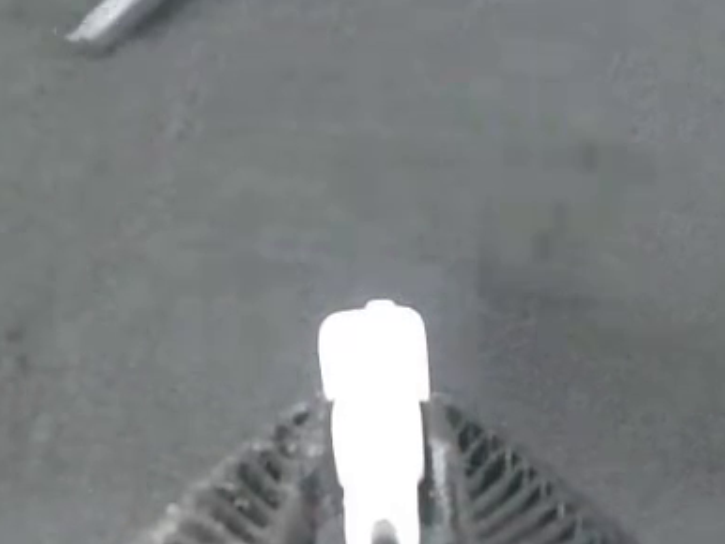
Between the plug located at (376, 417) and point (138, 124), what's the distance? Approximately 0.069 meters
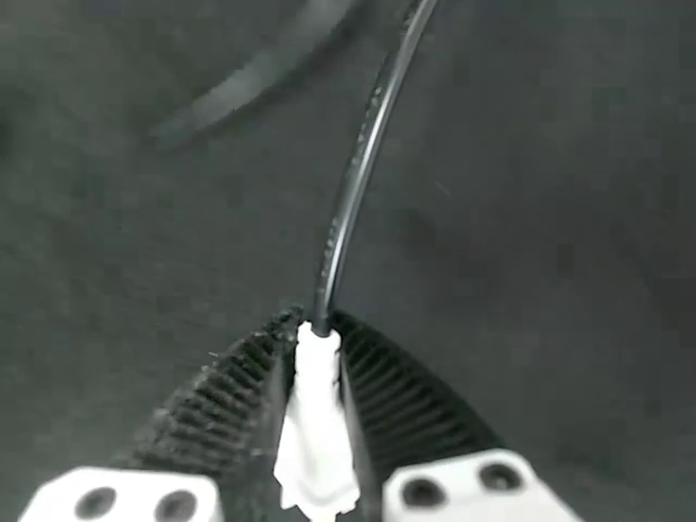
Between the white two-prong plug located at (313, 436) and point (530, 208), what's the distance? Approximately 0.105 meters
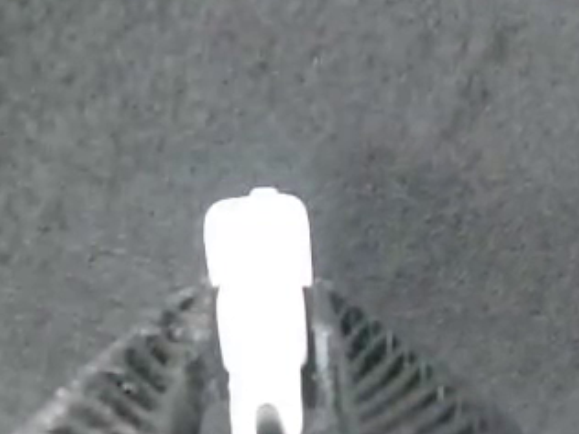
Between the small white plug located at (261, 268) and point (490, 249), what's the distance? Approximately 0.052 meters
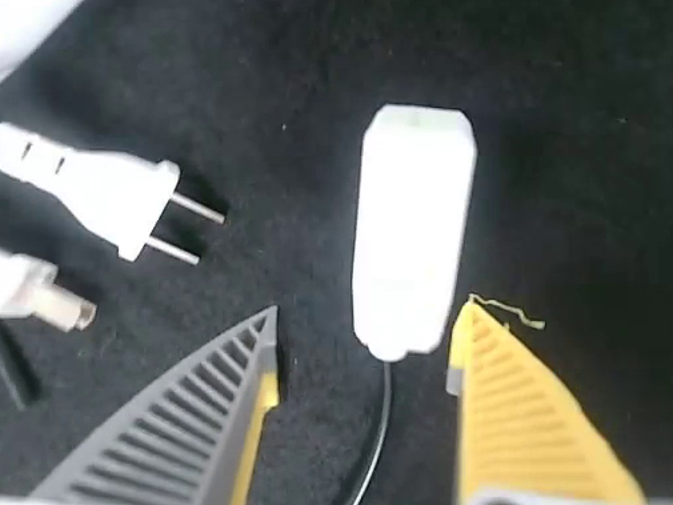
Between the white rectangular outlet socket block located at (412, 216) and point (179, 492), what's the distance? Approximately 0.068 meters
